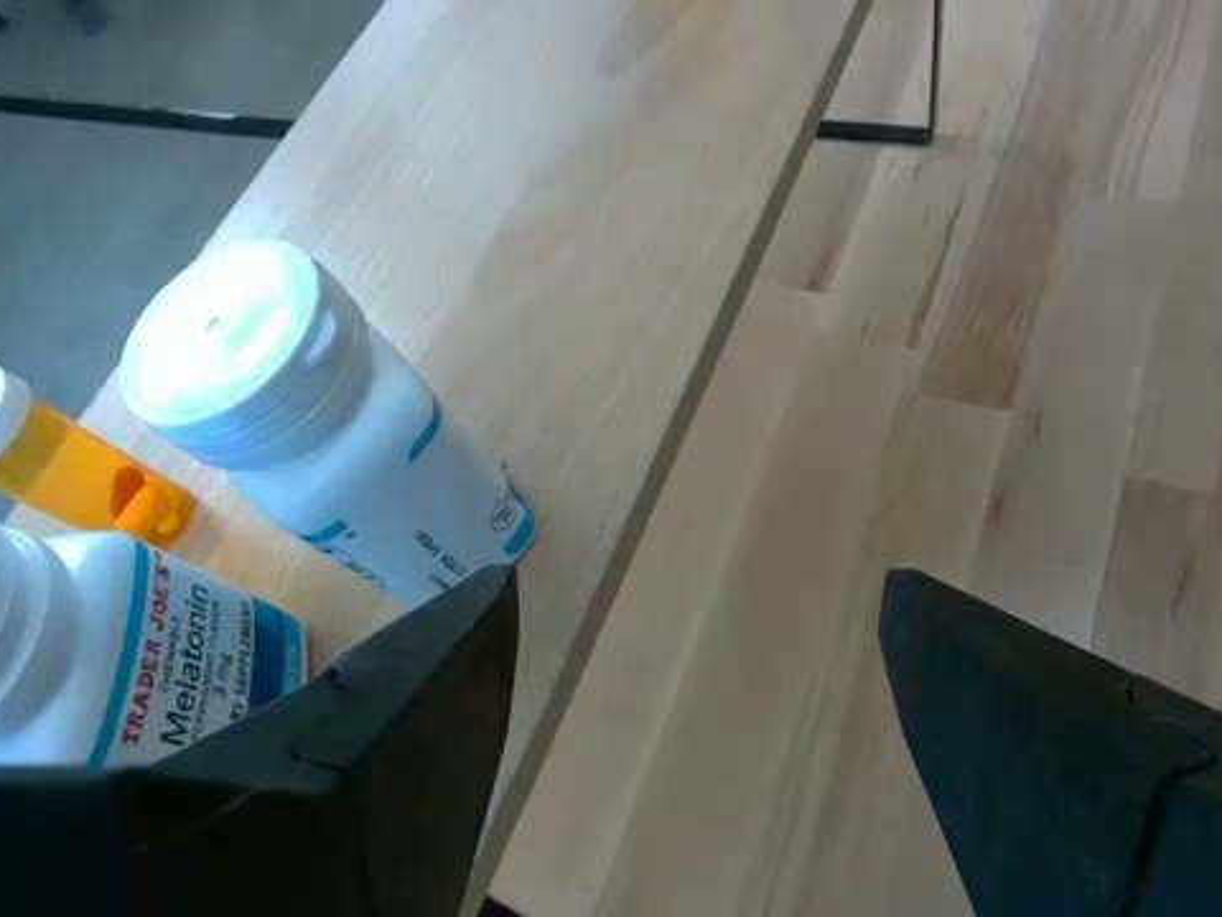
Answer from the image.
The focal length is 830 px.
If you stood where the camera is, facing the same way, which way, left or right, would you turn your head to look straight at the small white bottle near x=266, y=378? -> Left
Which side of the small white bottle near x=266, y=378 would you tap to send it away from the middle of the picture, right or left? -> Right
